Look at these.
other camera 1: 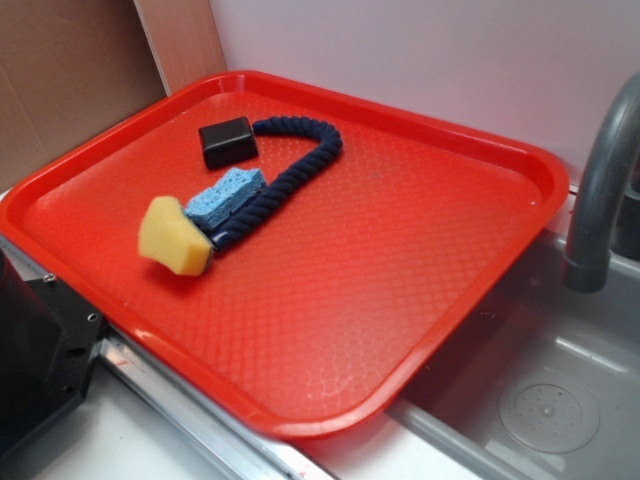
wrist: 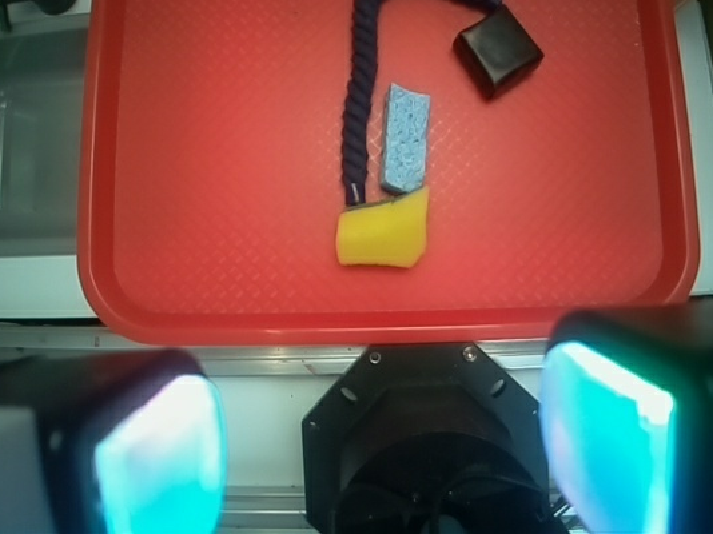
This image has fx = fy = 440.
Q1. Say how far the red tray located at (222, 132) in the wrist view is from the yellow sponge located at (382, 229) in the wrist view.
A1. 131 mm

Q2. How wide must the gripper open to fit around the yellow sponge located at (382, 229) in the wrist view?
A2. 58 mm

